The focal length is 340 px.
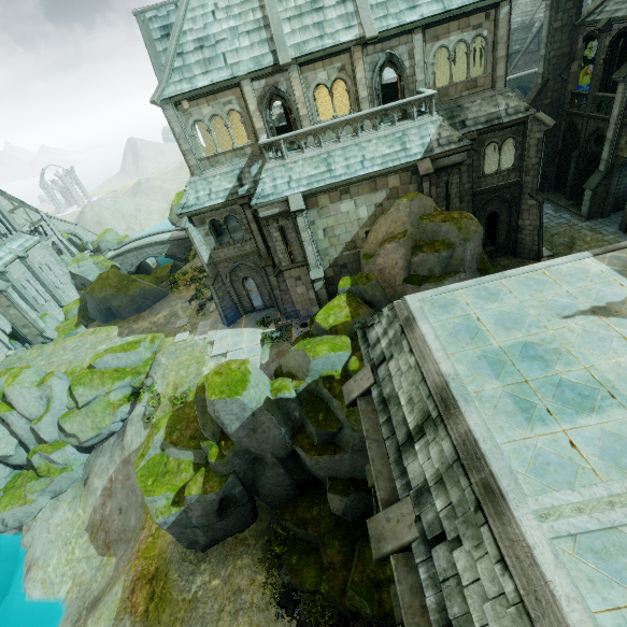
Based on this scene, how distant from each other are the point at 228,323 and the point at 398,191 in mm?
14561

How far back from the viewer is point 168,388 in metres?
22.8

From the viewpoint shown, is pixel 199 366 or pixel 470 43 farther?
pixel 199 366

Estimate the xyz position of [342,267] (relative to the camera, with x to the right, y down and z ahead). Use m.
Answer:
(1.83, -2.88, 21.48)

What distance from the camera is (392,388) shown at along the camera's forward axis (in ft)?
25.7

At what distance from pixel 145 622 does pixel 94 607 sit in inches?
223

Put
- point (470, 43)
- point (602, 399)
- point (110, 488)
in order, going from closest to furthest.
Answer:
point (602, 399)
point (470, 43)
point (110, 488)

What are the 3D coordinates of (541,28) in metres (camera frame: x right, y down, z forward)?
(36.20, -45.19, 54.08)

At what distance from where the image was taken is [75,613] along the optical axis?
1967 centimetres

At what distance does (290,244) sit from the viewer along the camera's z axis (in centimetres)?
2044

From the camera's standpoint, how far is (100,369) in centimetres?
2474

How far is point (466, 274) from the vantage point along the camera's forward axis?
17.5 m

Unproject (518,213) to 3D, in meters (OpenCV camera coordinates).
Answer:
(13.43, -6.53, 22.24)

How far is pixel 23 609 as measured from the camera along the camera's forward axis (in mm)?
21916

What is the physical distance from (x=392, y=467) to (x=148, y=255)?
151ft

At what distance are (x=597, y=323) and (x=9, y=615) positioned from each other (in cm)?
3496

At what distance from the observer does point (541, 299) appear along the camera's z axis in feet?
23.9

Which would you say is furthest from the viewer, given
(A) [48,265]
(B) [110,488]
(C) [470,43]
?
(A) [48,265]

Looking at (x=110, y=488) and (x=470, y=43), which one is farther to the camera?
(x=110, y=488)

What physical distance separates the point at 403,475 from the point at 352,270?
1622cm

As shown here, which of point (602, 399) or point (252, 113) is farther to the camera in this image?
point (252, 113)

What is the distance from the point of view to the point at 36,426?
78.2 ft

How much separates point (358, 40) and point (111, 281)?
27339 mm
